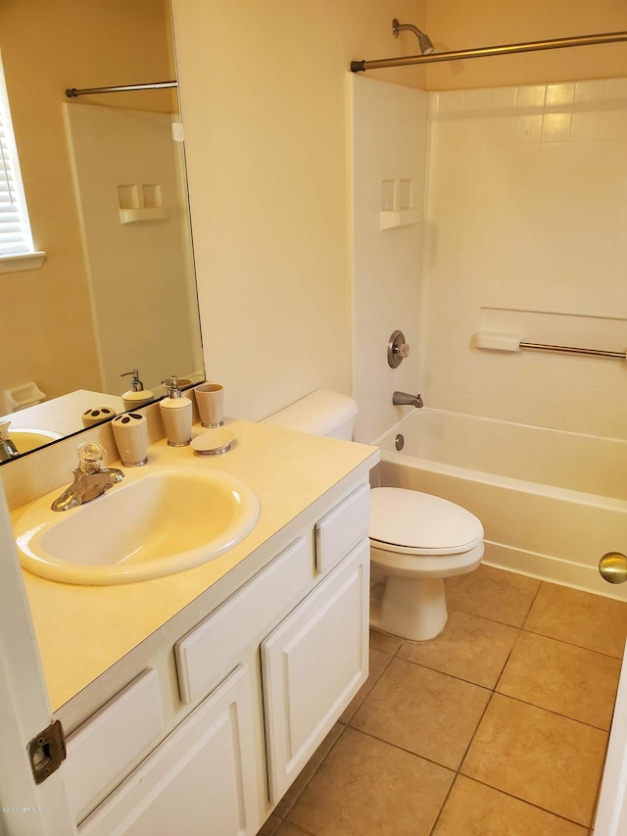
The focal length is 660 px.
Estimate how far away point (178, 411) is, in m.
1.670
